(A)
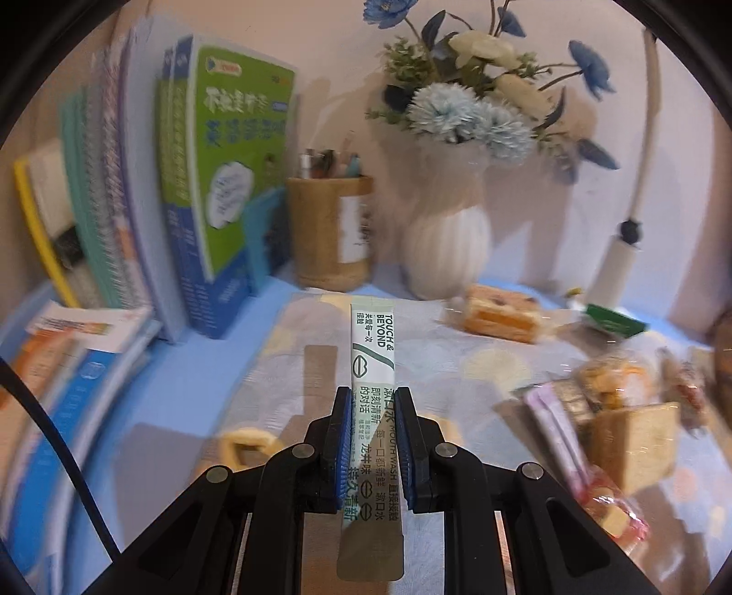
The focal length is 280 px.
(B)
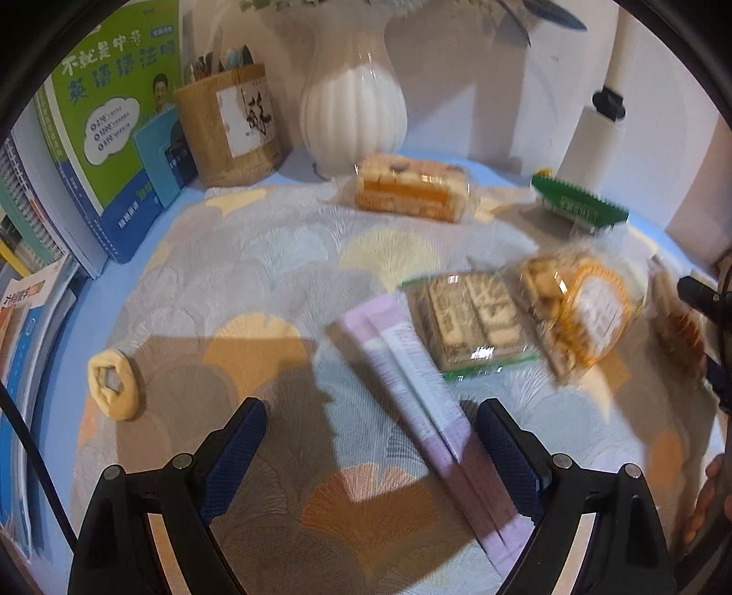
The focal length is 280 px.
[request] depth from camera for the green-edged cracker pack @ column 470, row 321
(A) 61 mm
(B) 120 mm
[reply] B
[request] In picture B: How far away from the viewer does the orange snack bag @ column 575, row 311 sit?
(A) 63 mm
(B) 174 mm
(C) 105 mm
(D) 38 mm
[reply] C
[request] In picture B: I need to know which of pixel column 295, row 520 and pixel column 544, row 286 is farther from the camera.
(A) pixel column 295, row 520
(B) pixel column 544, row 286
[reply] B
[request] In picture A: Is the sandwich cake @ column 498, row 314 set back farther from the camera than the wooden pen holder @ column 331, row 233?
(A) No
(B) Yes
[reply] A
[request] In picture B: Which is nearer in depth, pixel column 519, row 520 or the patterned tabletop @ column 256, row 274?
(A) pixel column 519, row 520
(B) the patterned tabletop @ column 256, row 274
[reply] A
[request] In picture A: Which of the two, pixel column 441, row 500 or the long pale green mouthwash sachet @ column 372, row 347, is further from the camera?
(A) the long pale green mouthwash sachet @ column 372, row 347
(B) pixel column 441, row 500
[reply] A
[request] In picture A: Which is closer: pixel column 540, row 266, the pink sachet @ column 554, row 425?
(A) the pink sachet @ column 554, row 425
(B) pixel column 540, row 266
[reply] A
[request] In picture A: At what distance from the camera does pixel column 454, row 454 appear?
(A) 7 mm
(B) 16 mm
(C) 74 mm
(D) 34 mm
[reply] C
